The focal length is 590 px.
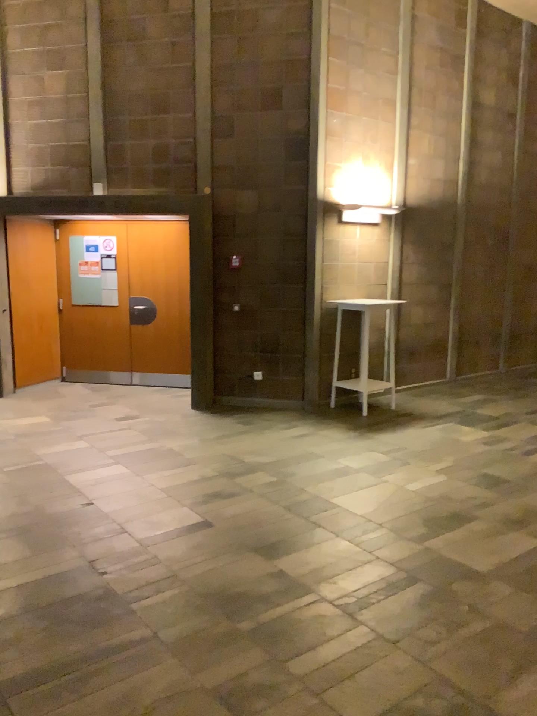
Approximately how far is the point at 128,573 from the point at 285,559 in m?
0.79

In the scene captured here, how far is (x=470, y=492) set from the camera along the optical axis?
13.2 feet

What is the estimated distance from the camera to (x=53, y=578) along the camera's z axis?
2850 millimetres

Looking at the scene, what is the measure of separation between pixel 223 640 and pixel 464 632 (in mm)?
1010

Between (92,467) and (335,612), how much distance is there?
8.02ft

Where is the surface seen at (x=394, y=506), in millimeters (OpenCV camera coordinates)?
(810, 996, 3781)

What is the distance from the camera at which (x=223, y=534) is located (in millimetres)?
3365

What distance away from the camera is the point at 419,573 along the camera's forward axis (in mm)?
2963

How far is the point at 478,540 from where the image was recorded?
10.9 ft

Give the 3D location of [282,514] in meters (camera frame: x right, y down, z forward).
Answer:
(0.09, 1.01, 3.64)

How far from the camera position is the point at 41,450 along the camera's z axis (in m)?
4.81

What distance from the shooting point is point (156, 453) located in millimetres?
4773

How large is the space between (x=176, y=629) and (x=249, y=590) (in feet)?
1.40

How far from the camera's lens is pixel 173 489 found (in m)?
4.02

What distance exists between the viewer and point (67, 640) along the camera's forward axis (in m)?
2.40

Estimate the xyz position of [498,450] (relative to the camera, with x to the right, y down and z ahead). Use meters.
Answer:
(1.89, 0.82, 4.86)
